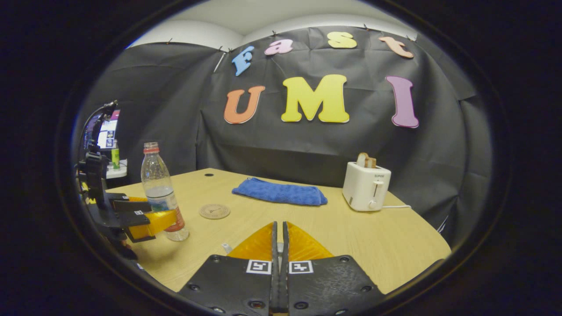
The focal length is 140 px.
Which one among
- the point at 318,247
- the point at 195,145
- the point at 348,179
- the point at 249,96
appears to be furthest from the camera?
the point at 195,145

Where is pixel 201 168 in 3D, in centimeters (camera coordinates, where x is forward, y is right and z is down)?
(126.0, -75.4, -3.9)

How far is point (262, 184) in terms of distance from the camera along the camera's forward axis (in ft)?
1.964

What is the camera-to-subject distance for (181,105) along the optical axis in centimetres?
99.0

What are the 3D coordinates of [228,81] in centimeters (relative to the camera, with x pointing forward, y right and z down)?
(102.9, -47.0, -94.9)

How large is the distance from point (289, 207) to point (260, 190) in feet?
0.477

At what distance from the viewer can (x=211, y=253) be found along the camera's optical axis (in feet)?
0.685

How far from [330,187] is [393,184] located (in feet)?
1.141

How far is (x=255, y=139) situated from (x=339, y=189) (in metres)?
0.607

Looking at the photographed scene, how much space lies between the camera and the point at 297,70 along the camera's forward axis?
2.270 feet

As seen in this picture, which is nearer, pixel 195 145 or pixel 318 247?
pixel 318 247

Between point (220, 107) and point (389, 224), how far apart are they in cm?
139.7

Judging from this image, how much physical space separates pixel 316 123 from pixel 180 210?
2.413 feet

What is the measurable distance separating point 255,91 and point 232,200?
2.822ft

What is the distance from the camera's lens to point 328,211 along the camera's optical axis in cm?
43.6

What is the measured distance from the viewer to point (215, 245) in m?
0.233

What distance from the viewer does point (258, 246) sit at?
9.3 cm

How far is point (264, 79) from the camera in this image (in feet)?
2.766

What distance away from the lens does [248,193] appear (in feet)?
1.715

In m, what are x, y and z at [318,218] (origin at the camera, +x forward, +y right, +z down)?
(0.389, 0.115, 0.155)

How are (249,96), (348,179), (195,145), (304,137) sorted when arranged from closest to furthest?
(348,179)
(304,137)
(249,96)
(195,145)

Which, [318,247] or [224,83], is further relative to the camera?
[224,83]

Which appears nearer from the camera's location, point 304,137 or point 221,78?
point 304,137
